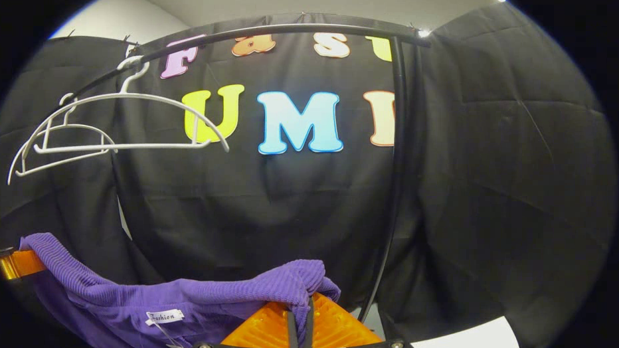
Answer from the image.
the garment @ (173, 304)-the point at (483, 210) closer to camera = the garment @ (173, 304)
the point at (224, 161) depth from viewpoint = 82.0 cm
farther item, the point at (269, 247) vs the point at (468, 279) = the point at (269, 247)
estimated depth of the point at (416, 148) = 88.1 cm
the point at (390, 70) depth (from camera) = 87.3 cm
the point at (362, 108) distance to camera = 86.1 cm
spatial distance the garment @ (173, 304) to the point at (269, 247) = 72.6 cm
